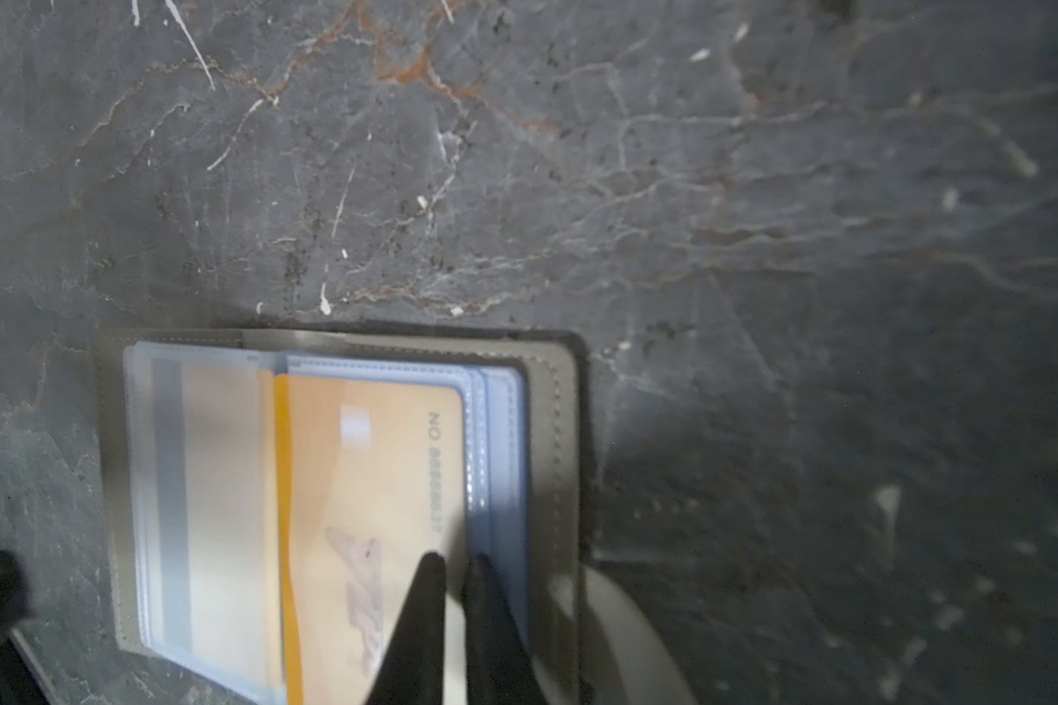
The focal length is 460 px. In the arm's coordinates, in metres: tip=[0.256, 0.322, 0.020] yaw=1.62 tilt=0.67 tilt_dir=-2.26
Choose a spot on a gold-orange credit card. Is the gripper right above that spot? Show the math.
Gold-orange credit card: at (370, 440)
Spot straight below the gripper: (486, 553)
Offset right in the picture ≈ -0.025 m
Offset up in the picture ≈ 0.023 m
Picture right, in the arm's axes = (cos(yaw), sin(yaw)) = (cos(1.62), sin(1.62)) = (-0.049, 0.999)
Picture up, in the arm's axes = (-sin(yaw), cos(yaw)) = (-0.999, -0.049)
Move = offset right × picture right + offset up × picture up = -0.025 × (-0.049, 0.999) + 0.023 × (-0.999, -0.049) = (-0.022, -0.026) m
Target = tip + move = (0.256, 0.322) + (-0.022, -0.026) = (0.234, 0.296) m
Length of the move = √((-0.022)² + (-0.026)²) = 0.034 m
Lined up (within 0.02 m)? 0.034 ≥ 0.02, so no
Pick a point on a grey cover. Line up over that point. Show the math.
Grey cover: at (542, 360)
Spot straight below the gripper: (486, 553)
Offset right in the picture ≈ 0.014 m
Offset up in the picture ≈ 0.042 m
Picture right, in the arm's axes = (cos(yaw), sin(yaw)) = (cos(1.62), sin(1.62)) = (-0.049, 0.999)
Picture up, in the arm's axes = (-sin(yaw), cos(yaw)) = (-0.999, -0.049)
Move = offset right × picture right + offset up × picture up = 0.014 × (-0.049, 0.999) + 0.042 × (-0.999, -0.049) = (-0.043, 0.012) m
Target = tip + move = (0.256, 0.322) + (-0.043, 0.012) = (0.213, 0.334) m
Length of the move = √((-0.043)² + 0.012²) = 0.045 m
Lined up before the move (within 0.02 m)? 0.045 ≥ 0.02, so no
